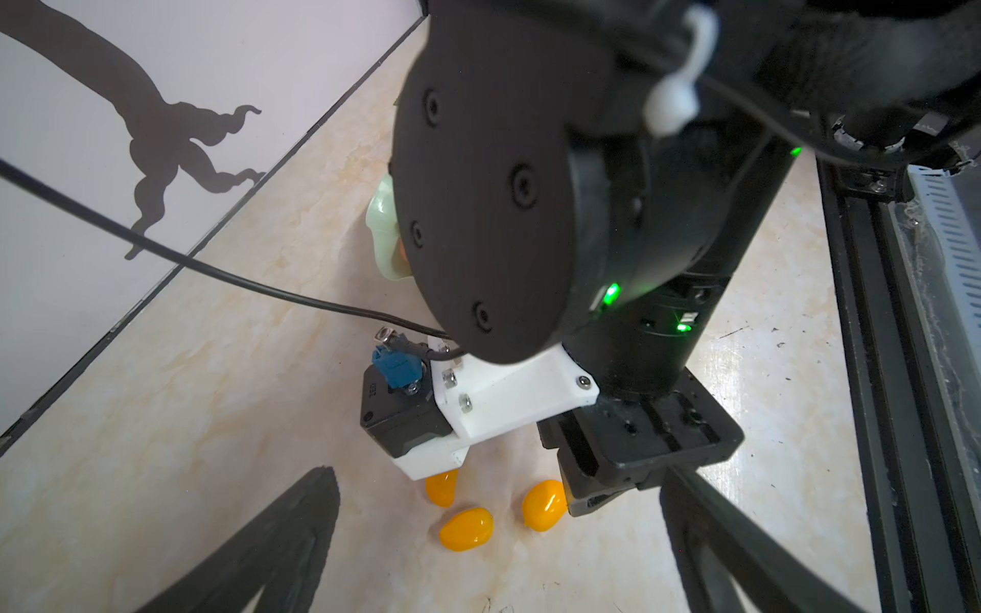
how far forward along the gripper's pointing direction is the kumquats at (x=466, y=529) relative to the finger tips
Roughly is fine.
About 9 centimetres.
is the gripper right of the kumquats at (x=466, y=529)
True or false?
True.
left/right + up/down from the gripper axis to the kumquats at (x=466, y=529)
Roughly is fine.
2 centimetres left / 16 centimetres down.
